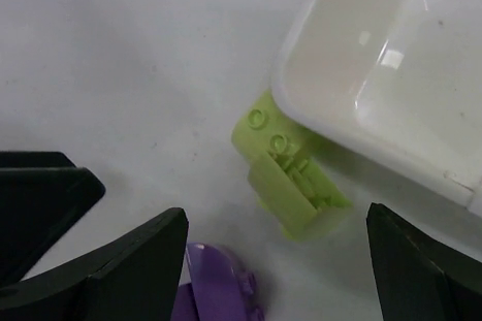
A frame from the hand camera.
Question: Hooking the tray at pixel (444, 46) and towing it leftward across the picture would take it which way, toward the centre or away from the centre?
Answer: toward the centre

Question: In normalised coordinates running from -1 at the left edge to +1 at the right edge, is the tray at pixel (444, 46)'s horizontal coordinate positive or negative?
Answer: positive

